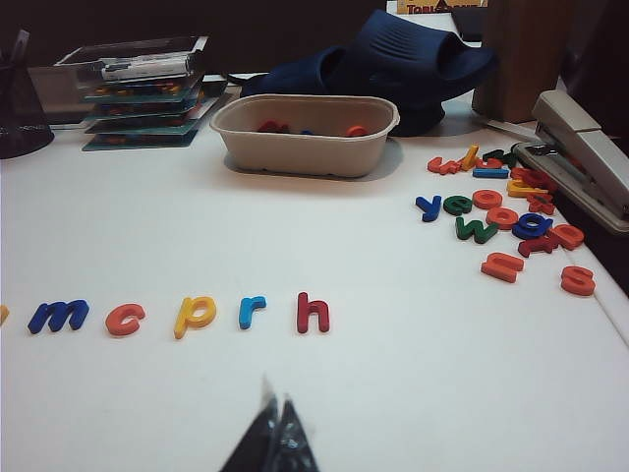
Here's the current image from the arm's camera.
Estimate the distance from the camera to the stapler at pixel (580, 147). Give it in cm. No need to be exact. Leave out the unit.
37
To center the gripper on the stapler at pixel (580, 147), go left or right?
right
